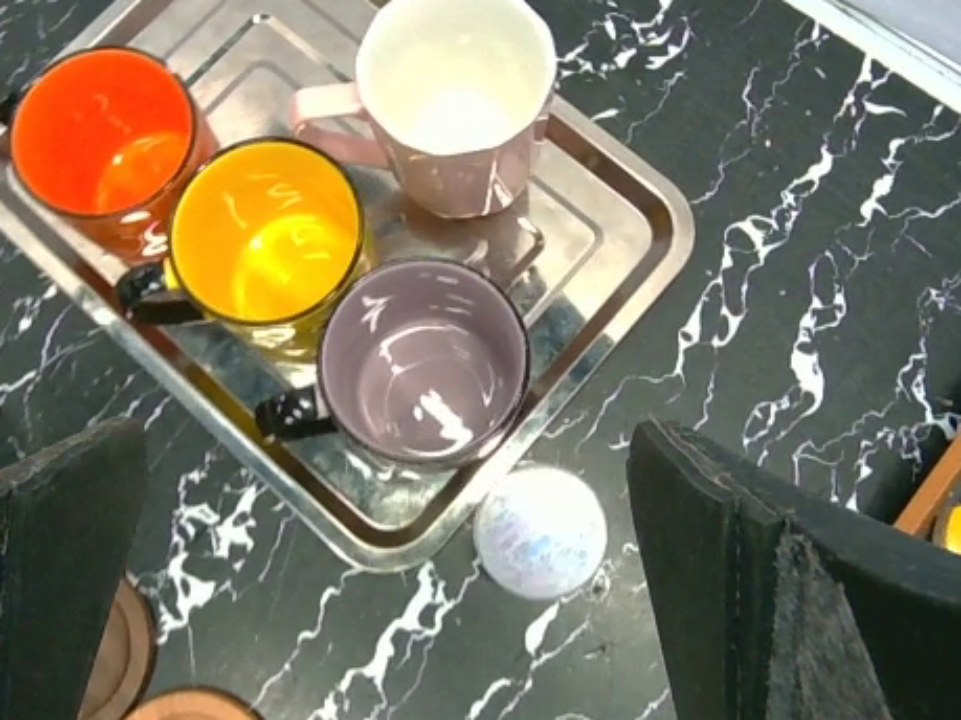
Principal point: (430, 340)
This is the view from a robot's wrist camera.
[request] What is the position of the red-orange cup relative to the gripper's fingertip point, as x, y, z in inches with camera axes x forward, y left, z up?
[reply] (11.2, 6.4, 4.9)
